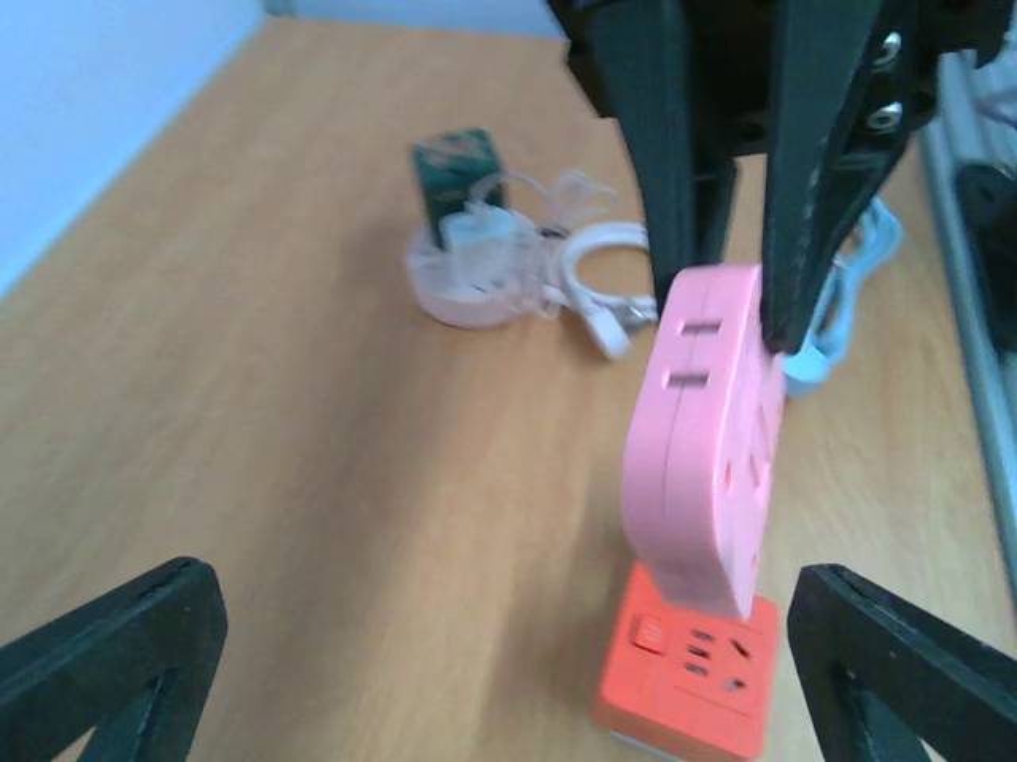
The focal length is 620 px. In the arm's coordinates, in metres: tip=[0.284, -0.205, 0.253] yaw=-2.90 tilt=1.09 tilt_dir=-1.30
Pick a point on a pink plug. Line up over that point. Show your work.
Pink plug: at (701, 445)
Going straight down, the gripper lands at: (537, 755)
Gap right in the image ≈ 0.032 m
Gap up in the image ≈ 0.022 m
Image right, in the arm's axes = (cos(yaw), sin(yaw)) = (cos(-2.90), sin(-2.90)) = (-0.971, -0.239)
Image up, in the arm's axes = (-sin(yaw), cos(yaw)) = (0.239, -0.971)
Move = gap right × image right + gap up × image up = 0.032 × (-0.971, -0.239) + 0.022 × (0.239, -0.971) = (-0.026, -0.029) m
Target = tip + move = (0.284, -0.205) + (-0.026, -0.029) = (0.258, -0.234) m
Distance to move = √((-0.026)² + (-0.029)²) = 0.039 m
Lined up before moving (within 0.02 m)? 0.039 ≥ 0.02, so no
